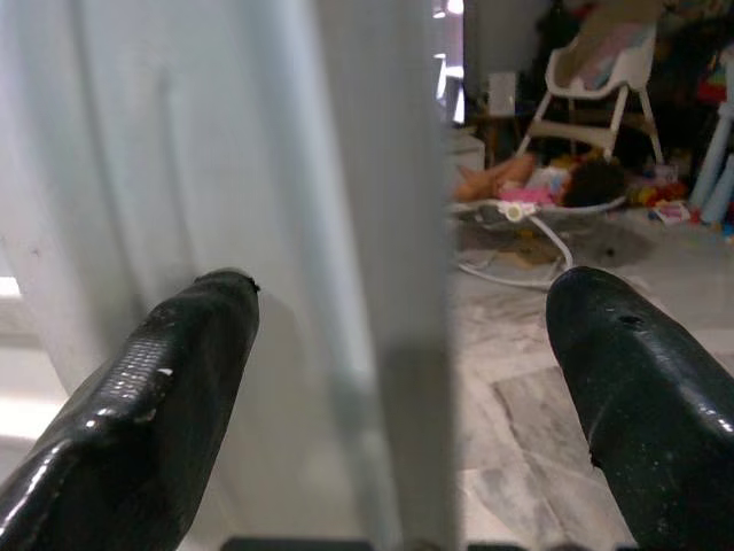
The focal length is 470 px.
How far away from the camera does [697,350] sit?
6.6 centimetres

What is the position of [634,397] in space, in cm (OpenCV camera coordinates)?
(3.9, 1.8, 6.8)

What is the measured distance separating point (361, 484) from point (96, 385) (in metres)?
0.113

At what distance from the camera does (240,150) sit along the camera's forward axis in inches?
4.23

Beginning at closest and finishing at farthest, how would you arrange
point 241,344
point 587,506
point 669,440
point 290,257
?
point 669,440, point 241,344, point 290,257, point 587,506

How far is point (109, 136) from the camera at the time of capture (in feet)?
0.342

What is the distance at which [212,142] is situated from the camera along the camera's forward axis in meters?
0.107

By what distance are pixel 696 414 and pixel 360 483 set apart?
4.64 inches

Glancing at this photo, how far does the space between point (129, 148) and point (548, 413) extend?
1.176 m

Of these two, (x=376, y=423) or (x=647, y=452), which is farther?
(x=376, y=423)

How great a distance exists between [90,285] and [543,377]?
1257 mm

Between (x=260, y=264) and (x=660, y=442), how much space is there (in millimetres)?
88

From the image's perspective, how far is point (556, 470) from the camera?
99.2 centimetres

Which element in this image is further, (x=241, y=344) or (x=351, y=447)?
(x=351, y=447)

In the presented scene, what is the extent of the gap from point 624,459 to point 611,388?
0.41 inches

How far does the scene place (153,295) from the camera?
0.109 meters

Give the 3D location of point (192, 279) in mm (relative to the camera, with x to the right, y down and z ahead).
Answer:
(-42, 1, 112)

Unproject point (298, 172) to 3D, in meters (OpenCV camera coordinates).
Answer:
(-0.016, -0.024, 0.108)

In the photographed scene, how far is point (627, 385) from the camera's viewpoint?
0.070 metres

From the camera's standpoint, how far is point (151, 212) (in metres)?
0.109

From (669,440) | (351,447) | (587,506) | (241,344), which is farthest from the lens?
(587,506)

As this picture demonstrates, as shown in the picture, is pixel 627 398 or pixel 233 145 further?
pixel 233 145

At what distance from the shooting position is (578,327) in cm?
8.7
